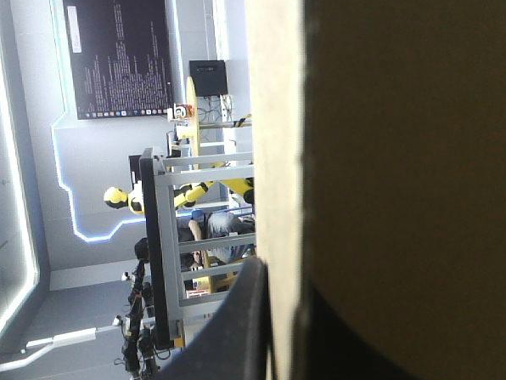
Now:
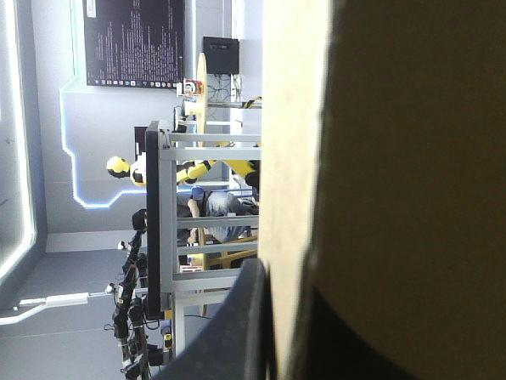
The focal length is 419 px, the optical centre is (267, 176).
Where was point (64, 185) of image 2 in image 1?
[63, 221]
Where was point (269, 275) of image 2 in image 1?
moved
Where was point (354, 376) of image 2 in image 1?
on the gripper
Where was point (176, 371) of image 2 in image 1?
on the gripper
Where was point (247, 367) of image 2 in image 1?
on the gripper
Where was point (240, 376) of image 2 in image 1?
on the gripper
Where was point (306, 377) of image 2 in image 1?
on the gripper
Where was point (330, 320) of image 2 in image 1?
on the gripper
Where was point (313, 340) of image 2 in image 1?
on the gripper
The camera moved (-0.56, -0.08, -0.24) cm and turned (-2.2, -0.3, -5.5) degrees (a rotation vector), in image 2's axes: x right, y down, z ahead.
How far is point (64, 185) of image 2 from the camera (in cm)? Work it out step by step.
Match in image 1: (63, 221)
Lens distortion: small
Without the rotation = (63, 221) rotated by (2.2, 0.3, 5.5) degrees = (64, 185)
Parallax in x = 64 - 64 = 0 px, too small to triangulate
Depth by eye ~ 593.9 cm
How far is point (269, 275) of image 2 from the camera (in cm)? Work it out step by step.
Match in image 1: it moved, so can't triangulate
Depth by eye ~ 10.5 cm
